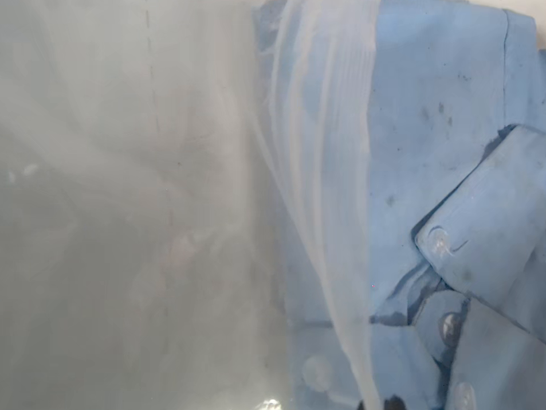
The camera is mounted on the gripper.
viewer distance to the spot at column 447, row 278 - 15.4cm.
the spot at column 455, row 230 camera distance - 15.7cm.
the spot at column 99, row 134 depth value - 17.2cm.
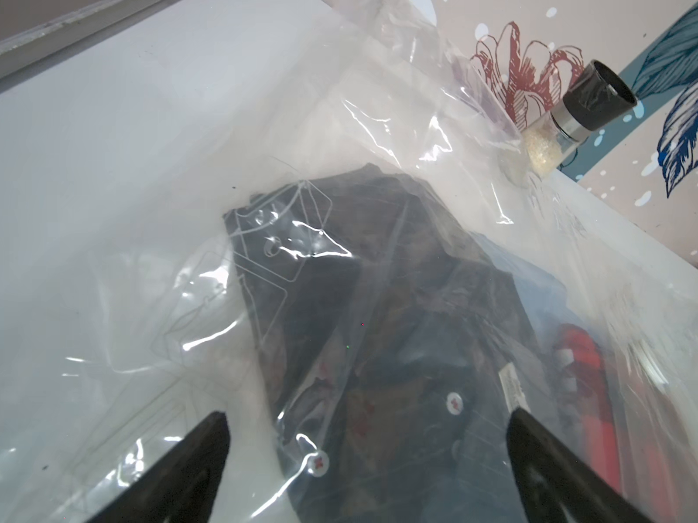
viewer distance to the spot at column 110, row 331 - 16.0cm.
the spot at column 304, row 470 camera distance - 16.4cm.
the spot at column 300, row 396 depth value - 17.8cm.
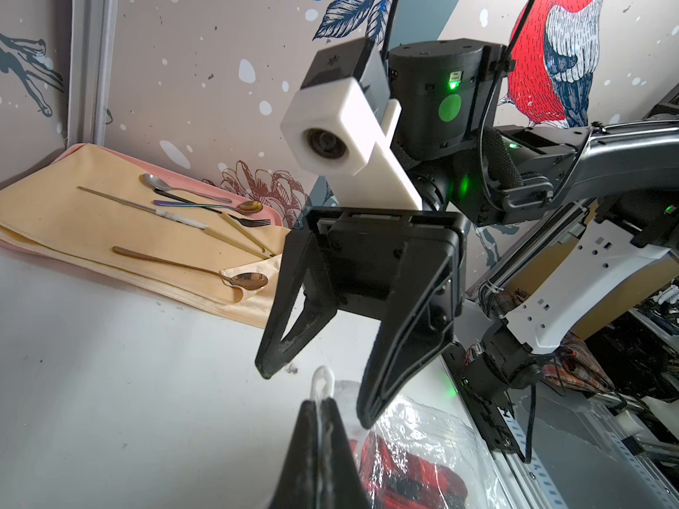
viewer distance to the spot at column 103, row 474 - 21.6cm.
the spot at column 37, row 176 camera distance - 35.2cm.
the spot at column 201, row 171 depth value - 57.0cm.
